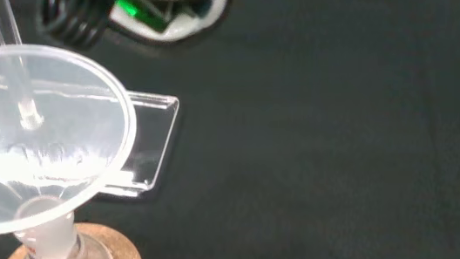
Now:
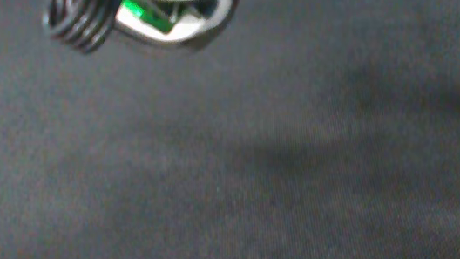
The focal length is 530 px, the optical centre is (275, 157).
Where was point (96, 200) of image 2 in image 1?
[287, 230]
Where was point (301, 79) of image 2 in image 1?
[391, 202]
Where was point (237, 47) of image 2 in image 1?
[358, 171]
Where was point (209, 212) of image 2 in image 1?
[345, 254]
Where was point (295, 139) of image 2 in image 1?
[387, 232]
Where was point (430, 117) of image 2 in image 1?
[448, 243]
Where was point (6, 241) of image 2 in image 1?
[241, 236]
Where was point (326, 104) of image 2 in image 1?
[402, 220]
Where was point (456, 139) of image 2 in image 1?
[457, 257]
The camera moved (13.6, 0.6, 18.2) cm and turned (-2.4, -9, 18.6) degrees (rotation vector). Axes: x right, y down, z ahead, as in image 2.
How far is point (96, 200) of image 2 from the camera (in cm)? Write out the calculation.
In image 1: (287, 230)
Lens distortion: small
With the camera's turn undone = (287, 230) rotated by (2.4, 9, -18.6) degrees = (389, 188)
Disparity in x = 389 - 96 = 293 px
Pixels from centre = 389 - 275 = 114 px
Depth = (focal length * move right - pixels from centre * move ahead) / disparity = (530 * 13.6 - 114 * 18.2) / 293 = (7208 - 2074.8) / 293 = 5133.2 / 293 = 17.5 cm
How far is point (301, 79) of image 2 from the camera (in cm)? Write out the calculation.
In image 1: (391, 202)
Lens distortion: small
With the camera's turn undone = (391, 202) rotated by (2.4, 9, -18.6) degrees = (486, 127)
Disparity in x = 486 - 301 = 185 px
Pixels from centre = 486 - 275 = 211 px
Depth = (focal length * move right - pixels from centre * move ahead) / disparity = (530 * 13.6 - 211 * 18.2) / 185 = (7208 - 3840.2) / 185 = 3367.8 / 185 = 18.2 cm
